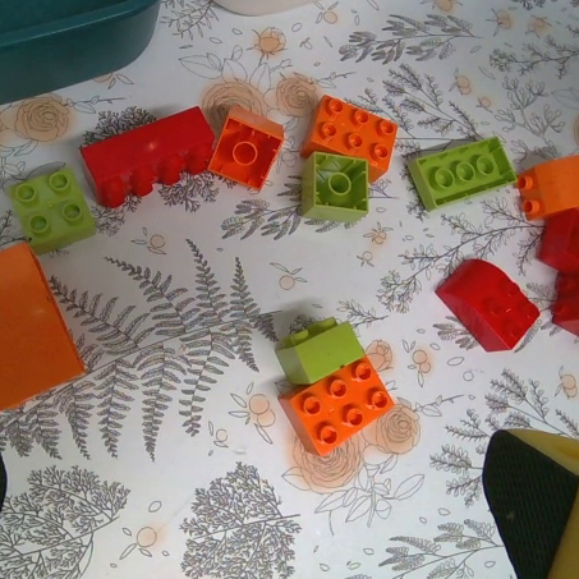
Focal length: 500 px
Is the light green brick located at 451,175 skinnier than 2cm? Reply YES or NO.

NO.

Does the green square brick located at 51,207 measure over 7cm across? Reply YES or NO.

NO.

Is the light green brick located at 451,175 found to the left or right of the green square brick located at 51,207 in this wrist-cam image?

Right.

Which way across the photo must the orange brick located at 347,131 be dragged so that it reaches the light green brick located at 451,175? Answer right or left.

Right.

